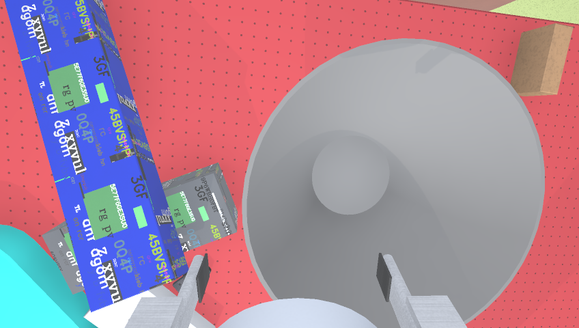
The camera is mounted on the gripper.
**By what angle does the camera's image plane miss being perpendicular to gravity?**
Roughly 12 deg.

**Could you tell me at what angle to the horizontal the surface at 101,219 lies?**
Roughly 19 deg.

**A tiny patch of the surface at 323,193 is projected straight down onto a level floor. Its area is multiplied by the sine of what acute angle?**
Roughly 90 deg.

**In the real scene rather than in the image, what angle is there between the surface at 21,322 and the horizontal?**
Roughly 0 deg.

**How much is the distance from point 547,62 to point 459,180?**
Roughly 13.0 cm.

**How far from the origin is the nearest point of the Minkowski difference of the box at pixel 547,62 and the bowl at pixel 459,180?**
Roughly 9.6 cm.

